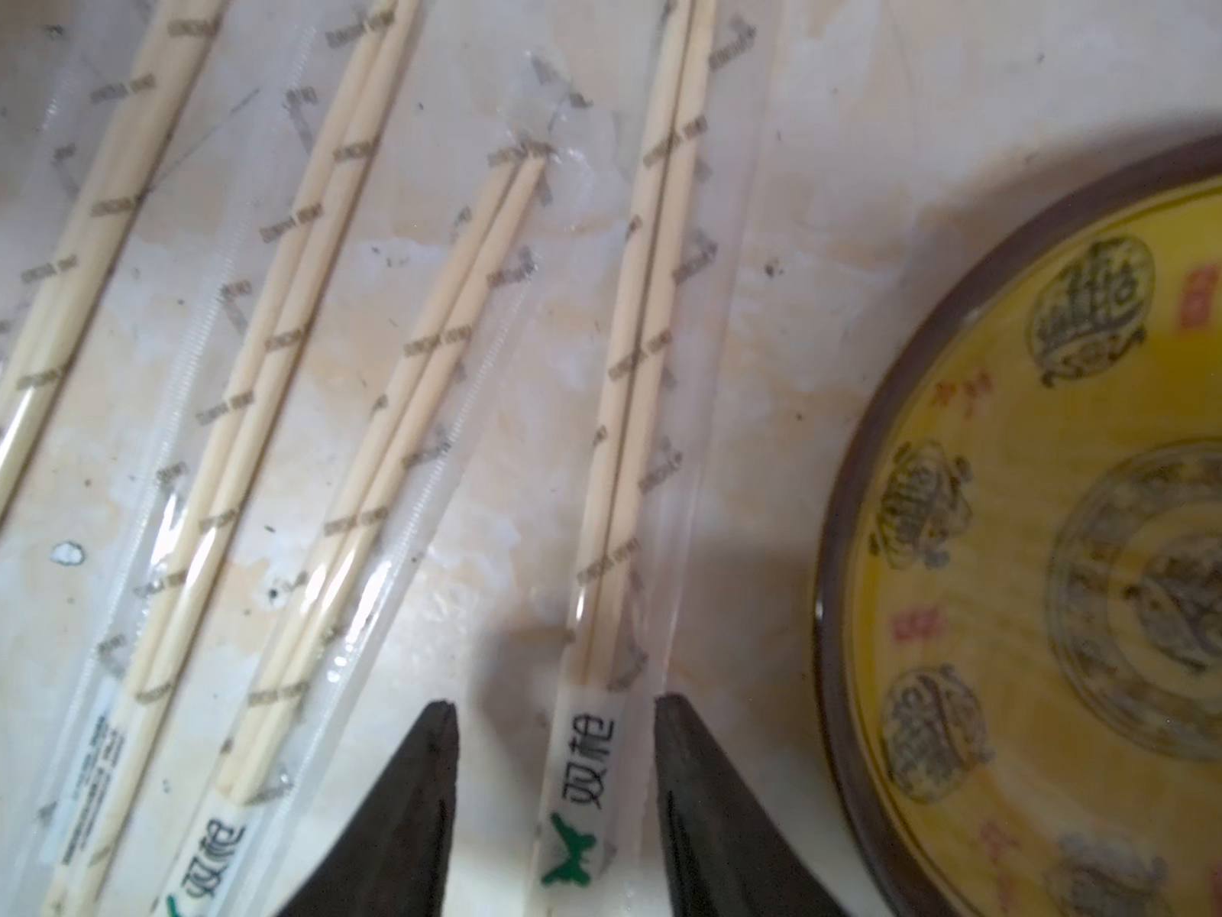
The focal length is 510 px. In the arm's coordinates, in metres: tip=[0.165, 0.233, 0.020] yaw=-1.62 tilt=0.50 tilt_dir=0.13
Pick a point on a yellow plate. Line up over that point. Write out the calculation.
Yellow plate: at (1081, 555)
Where the gripper would land: (559, 710)
Offset right in the image ≈ 0.102 m
Offset up in the image ≈ 0.032 m
Image right, in the arm's axes = (cos(yaw), sin(yaw)) = (cos(-1.62), sin(-1.62)) = (-0.049, -0.999)
Image up, in the arm's axes = (-sin(yaw), cos(yaw)) = (0.999, -0.049)
Move = offset right * image right + offset up * image up = 0.102 * (-0.049, -0.999) + 0.032 * (0.999, -0.049) = (0.027, -0.103) m
Goal = tip + move = (0.165, 0.233) + (0.027, -0.103) = (0.192, 0.130) m
Length of the move = sqrt(0.027^2 + (-0.103)^2) = 0.106 m
Lined up before the move (within 0.02 m)? 0.106 >= 0.02, so no
